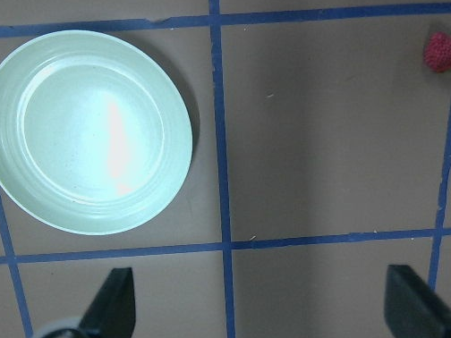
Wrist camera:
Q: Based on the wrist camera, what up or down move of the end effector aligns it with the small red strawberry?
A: 3.8 inches up
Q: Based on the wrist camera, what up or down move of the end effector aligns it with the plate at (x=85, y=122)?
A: 1.3 inches up
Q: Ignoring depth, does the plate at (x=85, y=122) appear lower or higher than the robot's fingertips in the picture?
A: higher
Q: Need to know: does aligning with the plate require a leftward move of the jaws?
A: yes
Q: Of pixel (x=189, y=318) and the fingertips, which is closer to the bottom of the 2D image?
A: pixel (x=189, y=318)
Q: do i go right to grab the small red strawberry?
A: yes
